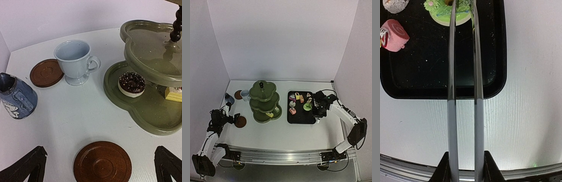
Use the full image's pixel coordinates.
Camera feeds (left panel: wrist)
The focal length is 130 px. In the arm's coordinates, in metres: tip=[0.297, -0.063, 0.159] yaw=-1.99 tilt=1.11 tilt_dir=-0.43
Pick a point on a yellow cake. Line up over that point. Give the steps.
Yellow cake: at (177, 93)
Going straight down, the gripper lands at: (98, 167)
Offset right in the image ≈ 0.196 m
Offset up in the image ≈ 0.152 m
Image right, in the arm's axes = (cos(yaw), sin(yaw)) = (cos(-1.99), sin(-1.99)) = (-0.407, -0.913)
Image up, in the arm's axes = (-sin(yaw), cos(yaw)) = (0.913, -0.407)
Move = offset right · image right + offset up · image up = 0.196 · (-0.407, -0.913) + 0.152 · (0.913, -0.407) = (0.059, -0.241) m
Goal = tip + move = (0.297, -0.063) + (0.059, -0.241) = (0.356, -0.304) m
Length of the move = √(0.059² + (-0.241)²) = 0.248 m
Lined up before the move (within 0.02 m)? 0.248 ≥ 0.02, so no
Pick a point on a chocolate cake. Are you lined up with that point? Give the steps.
Chocolate cake: at (131, 83)
Going straight down, the gripper lands at: (98, 167)
Offset right in the image ≈ 0.078 m
Offset up in the image ≈ 0.185 m
Image right, in the arm's axes = (cos(yaw), sin(yaw)) = (cos(-1.99), sin(-1.99)) = (-0.407, -0.913)
Image up, in the arm's axes = (-sin(yaw), cos(yaw)) = (0.913, -0.407)
Move = offset right · image right + offset up · image up = 0.078 · (-0.407, -0.913) + 0.185 · (0.913, -0.407) = (0.137, -0.147) m
Goal = tip + move = (0.297, -0.063) + (0.137, -0.147) = (0.434, -0.210) m
Length of the move = √(0.137² + (-0.147)²) = 0.201 m
Lined up (within 0.02 m)? 0.201 ≥ 0.02, so no
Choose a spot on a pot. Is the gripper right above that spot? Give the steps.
Pot: at (16, 96)
Going straight down, the gripper lands at: (98, 167)
Offset right in the image ≈ -0.175 m
Offset up in the image ≈ 0.115 m
Image right, in the arm's axes = (cos(yaw), sin(yaw)) = (cos(-1.99), sin(-1.99)) = (-0.407, -0.913)
Image up, in the arm's axes = (-sin(yaw), cos(yaw)) = (0.913, -0.407)
Move = offset right · image right + offset up · image up = -0.175 · (-0.407, -0.913) + 0.115 · (0.913, -0.407) = (0.176, 0.113) m
Goal = tip + move = (0.297, -0.063) + (0.176, 0.113) = (0.473, 0.050) m
Length of the move = √(0.176² + 0.113²) = 0.209 m
Lined up (within 0.02 m)? 0.209 ≥ 0.02, so no
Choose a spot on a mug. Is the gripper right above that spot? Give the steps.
Mug: at (74, 60)
Going straight down, the gripper lands at: (98, 167)
Offset right in the image ≈ -0.053 m
Offset up in the image ≈ 0.191 m
Image right, in the arm's axes = (cos(yaw), sin(yaw)) = (cos(-1.99), sin(-1.99)) = (-0.407, -0.913)
Image up, in the arm's axes = (-sin(yaw), cos(yaw)) = (0.913, -0.407)
Move = offset right · image right + offset up · image up = -0.053 · (-0.407, -0.913) + 0.191 · (0.913, -0.407) = (0.196, -0.029) m
Goal = tip + move = (0.297, -0.063) + (0.196, -0.029) = (0.493, -0.092) m
Length of the move = √(0.196² + (-0.029)²) = 0.198 m
Lined up (within 0.02 m)? 0.198 ≥ 0.02, so no
